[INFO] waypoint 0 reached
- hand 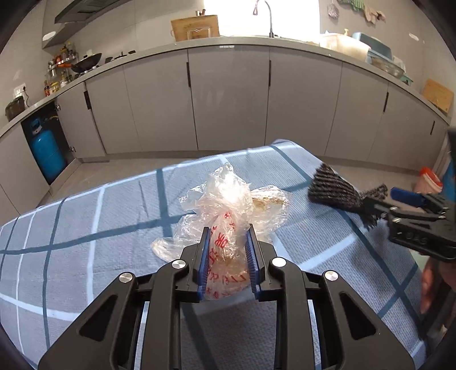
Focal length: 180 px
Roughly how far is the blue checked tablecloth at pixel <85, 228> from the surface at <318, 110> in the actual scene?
They're about 1099 millimeters apart.

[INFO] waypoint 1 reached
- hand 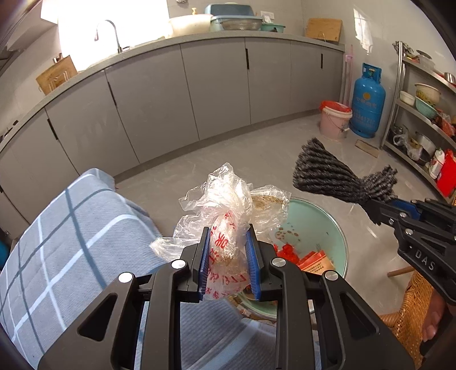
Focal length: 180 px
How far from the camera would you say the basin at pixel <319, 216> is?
It's roughly 293 millimeters from the lens.

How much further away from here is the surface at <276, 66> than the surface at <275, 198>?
Depth difference is 863 millimeters.

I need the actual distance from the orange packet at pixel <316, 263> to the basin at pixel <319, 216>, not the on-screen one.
About 88 millimeters apart.

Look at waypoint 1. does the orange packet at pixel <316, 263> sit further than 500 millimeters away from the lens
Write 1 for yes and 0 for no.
0

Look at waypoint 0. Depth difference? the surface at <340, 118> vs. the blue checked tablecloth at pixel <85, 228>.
My estimate is 665 millimeters.

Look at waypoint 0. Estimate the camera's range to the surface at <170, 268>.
70 millimeters.

